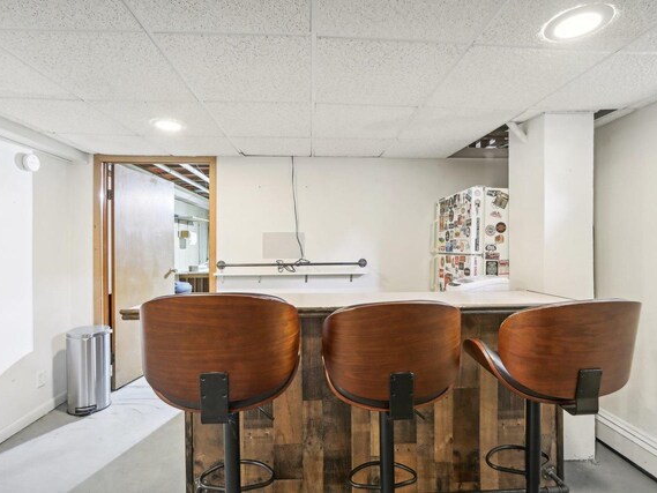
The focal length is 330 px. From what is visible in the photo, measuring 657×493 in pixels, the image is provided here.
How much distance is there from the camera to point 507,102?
1.94 metres

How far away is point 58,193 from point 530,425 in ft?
12.3

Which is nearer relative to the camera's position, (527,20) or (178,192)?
(527,20)

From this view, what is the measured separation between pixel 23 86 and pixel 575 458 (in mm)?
3853

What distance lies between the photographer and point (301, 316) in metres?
1.53

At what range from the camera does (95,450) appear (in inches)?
88.0

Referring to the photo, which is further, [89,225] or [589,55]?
[89,225]

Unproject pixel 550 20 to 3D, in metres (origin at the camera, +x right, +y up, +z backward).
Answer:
(0.82, 0.83, -1.20)

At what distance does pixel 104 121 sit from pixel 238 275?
1.66 meters

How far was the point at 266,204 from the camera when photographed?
331cm

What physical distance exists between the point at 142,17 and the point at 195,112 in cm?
92

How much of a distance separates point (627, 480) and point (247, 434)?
220 cm

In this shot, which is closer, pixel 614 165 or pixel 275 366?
pixel 275 366

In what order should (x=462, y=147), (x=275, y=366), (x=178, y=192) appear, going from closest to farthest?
(x=275, y=366) → (x=462, y=147) → (x=178, y=192)

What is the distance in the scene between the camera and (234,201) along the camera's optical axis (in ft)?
10.8

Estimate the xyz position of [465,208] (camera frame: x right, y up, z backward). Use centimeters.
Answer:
(109, 30, -260)

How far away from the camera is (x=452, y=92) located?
182cm

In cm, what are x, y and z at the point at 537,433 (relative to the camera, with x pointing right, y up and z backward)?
(80, -72, -125)

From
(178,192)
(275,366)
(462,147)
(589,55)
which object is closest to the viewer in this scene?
(275,366)

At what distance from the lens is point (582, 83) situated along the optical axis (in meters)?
1.71

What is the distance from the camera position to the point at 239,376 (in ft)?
3.38

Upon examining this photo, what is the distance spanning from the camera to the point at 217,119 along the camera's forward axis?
2250 mm

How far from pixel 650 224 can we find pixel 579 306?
1501 mm
